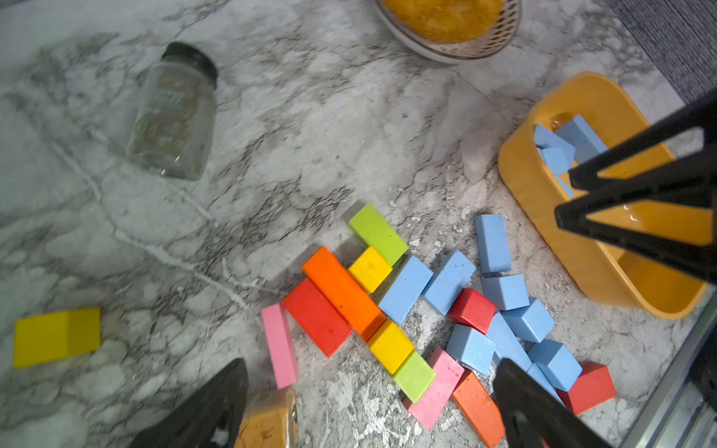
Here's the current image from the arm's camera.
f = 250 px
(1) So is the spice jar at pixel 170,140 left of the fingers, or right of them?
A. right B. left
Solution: B. left
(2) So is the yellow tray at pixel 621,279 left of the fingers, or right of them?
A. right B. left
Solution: A. right
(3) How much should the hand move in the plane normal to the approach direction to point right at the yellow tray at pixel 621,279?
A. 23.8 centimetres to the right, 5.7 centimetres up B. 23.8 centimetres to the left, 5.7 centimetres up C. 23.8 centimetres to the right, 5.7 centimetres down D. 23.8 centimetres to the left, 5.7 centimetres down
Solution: C. 23.8 centimetres to the right, 5.7 centimetres down
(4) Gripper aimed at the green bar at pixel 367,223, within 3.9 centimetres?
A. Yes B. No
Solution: A. Yes
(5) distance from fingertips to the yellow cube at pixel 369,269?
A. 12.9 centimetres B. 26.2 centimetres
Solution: A. 12.9 centimetres
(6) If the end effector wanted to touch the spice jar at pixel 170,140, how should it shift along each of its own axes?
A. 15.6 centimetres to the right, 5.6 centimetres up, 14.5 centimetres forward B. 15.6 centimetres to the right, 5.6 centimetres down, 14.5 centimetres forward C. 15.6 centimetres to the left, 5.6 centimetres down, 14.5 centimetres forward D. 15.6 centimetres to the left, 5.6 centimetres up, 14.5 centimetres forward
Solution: D. 15.6 centimetres to the left, 5.6 centimetres up, 14.5 centimetres forward
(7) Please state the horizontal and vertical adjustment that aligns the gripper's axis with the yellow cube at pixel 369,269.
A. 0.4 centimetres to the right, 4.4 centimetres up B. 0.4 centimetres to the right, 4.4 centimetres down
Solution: B. 0.4 centimetres to the right, 4.4 centimetres down
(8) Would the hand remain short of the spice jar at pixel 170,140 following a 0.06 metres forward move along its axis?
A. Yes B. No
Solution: A. Yes
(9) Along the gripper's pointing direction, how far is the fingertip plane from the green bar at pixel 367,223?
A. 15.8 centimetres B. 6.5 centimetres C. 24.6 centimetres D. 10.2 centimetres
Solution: A. 15.8 centimetres
